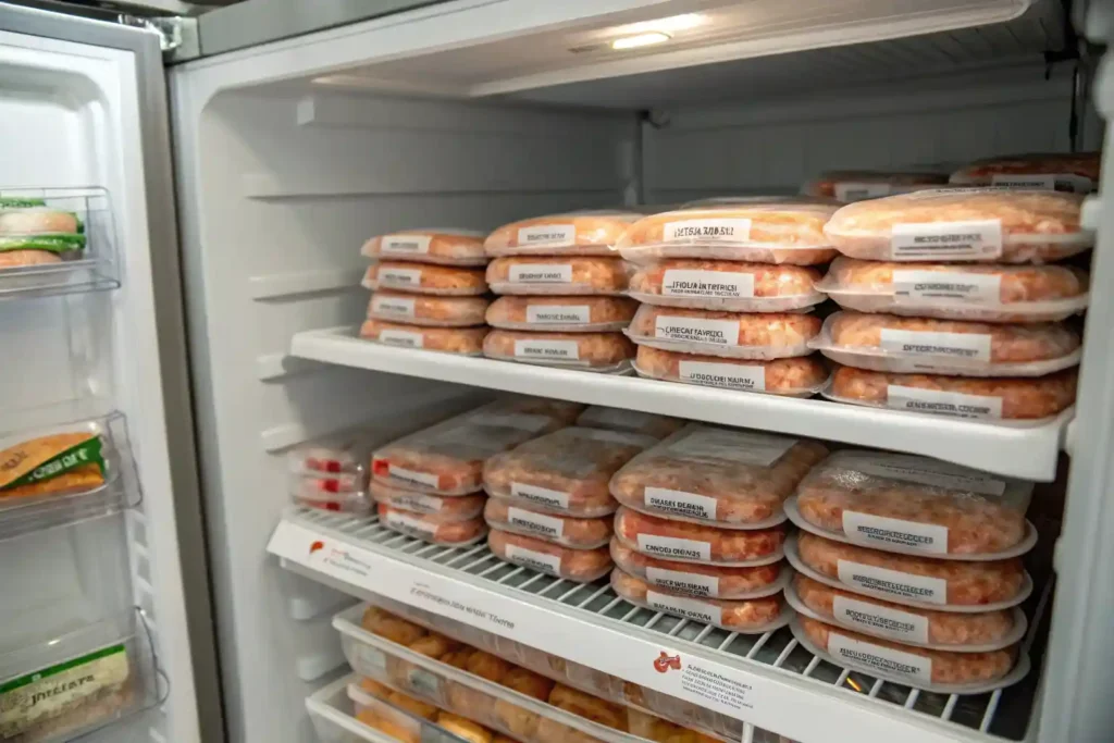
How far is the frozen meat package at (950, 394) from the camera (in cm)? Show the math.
Edges: (822, 392), (1076, 395)
Physical size ≈ 21.5 cm
Size in pixels = √((1076 - 822)² + (395 - 392)²) = 254 px
Focal length ≈ 850 px
Distance = focal length · physical size / size in pixels = 850 · 21.5 / 254 = 71.9 cm
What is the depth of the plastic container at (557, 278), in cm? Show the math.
Edges: (485, 276), (629, 276)
Physical size ≈ 17.2 cm
Size in pixels = 629 - 485 = 144 px
Distance = focal length · physical size / size in pixels = 850 · 17.2 / 144 = 101.5 cm
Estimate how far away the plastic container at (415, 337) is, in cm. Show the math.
Edges: (359, 333), (482, 342)
Physical size ≈ 16.5 cm
Size in pixels = √((482 - 359)² + (342 - 333)²) = 123 px
Distance = focal length · physical size / size in pixels = 850 · 16.5 / 123 = 114.0 cm
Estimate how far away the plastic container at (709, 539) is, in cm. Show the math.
Edges: (613, 529), (783, 548)
Physical size ≈ 18.5 cm
Size in pixels = √((783 - 613)² + (548 - 529)²) = 171 px
Distance = focal length · physical size / size in pixels = 850 · 18.5 / 171 = 92.0 cm
